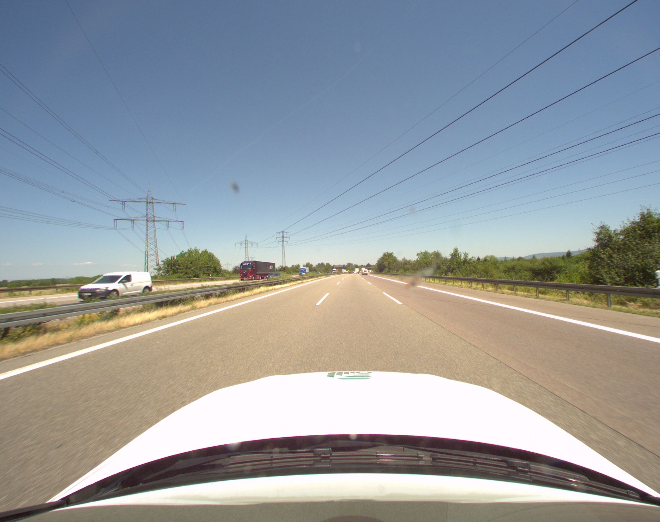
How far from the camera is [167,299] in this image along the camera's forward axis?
38.9 feet

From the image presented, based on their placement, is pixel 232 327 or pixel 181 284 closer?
pixel 232 327

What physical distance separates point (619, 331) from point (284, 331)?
8.09m

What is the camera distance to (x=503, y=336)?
5818mm

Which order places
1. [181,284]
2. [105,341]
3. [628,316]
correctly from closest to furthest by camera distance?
[105,341]
[628,316]
[181,284]

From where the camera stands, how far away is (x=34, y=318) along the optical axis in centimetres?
703

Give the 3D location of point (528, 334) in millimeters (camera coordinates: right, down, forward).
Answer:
(4494, 1638, 5903)

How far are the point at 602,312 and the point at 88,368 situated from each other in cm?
1340

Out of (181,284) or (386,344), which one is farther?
(181,284)

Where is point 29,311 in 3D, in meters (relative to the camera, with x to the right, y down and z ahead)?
(-7.20, 1.20, 7.00)

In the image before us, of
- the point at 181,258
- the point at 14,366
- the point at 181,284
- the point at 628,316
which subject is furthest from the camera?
the point at 181,258

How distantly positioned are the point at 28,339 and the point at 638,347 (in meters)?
12.7

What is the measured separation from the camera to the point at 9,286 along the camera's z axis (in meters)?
24.7

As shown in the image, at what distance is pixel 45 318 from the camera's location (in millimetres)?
7206

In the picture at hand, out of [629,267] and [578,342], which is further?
[629,267]

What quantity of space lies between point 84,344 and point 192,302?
6720mm

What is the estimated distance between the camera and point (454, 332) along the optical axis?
6.28m

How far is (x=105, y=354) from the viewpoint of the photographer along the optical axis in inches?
219

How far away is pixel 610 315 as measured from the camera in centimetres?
779

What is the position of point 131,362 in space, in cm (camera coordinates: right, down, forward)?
(-343, 175, 494)

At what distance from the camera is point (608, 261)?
13.2 meters

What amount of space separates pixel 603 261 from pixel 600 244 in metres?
0.87

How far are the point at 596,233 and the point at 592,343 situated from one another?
13145 millimetres
